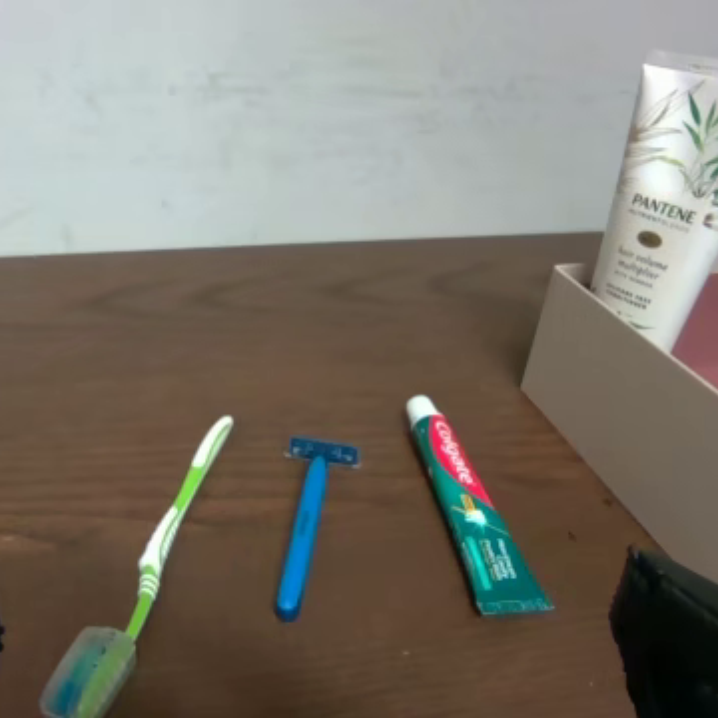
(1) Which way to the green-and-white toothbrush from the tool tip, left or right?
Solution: left
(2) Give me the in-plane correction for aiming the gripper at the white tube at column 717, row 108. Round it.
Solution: 19cm right, 5cm up
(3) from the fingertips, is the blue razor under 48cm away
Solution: yes
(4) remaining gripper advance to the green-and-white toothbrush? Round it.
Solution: roughly 10cm
